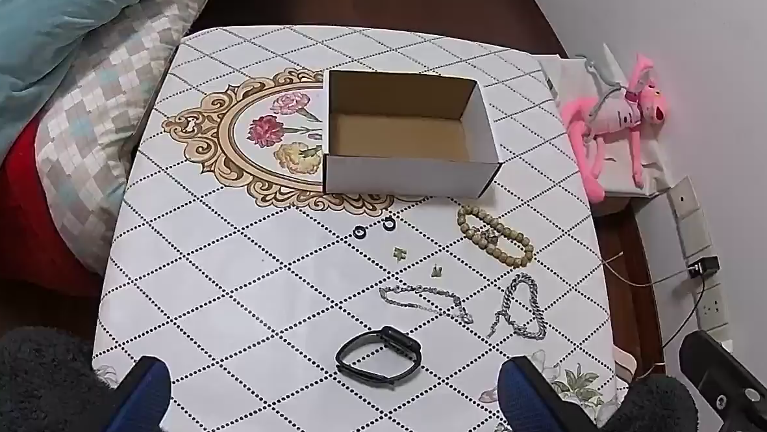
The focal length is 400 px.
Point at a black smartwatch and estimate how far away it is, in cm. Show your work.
Location: (387, 336)
Endpoints: (340, 372), (420, 344)
Span in the image = √((420 − 340)² + (372 − 344)²) = 85 px
Real span ≈ 7.6 cm
Distance from the camera = focal length × real span ÷ span in the image = 400 × 7.6 ÷ 85 = 35.8 cm
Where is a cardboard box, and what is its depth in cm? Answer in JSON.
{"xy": [398, 133], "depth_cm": 45.6}
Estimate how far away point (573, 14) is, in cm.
99.0
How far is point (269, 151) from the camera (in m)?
0.443
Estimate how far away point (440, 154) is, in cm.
44.6
